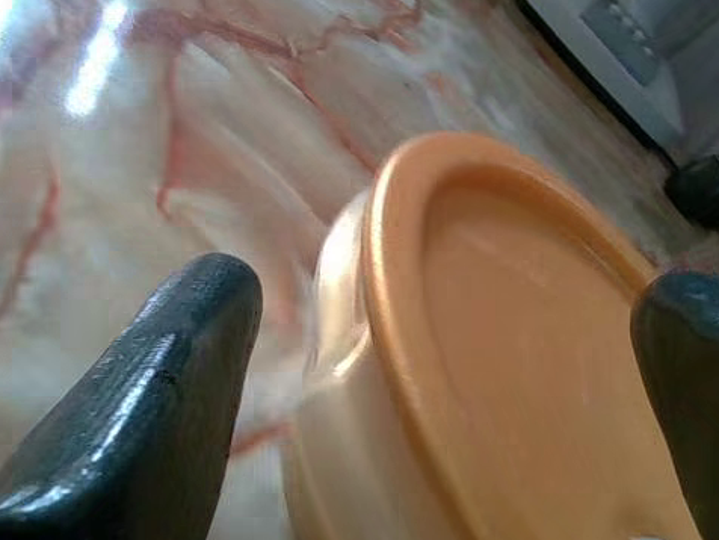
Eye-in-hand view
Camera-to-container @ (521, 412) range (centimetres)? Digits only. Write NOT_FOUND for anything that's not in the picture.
12.0
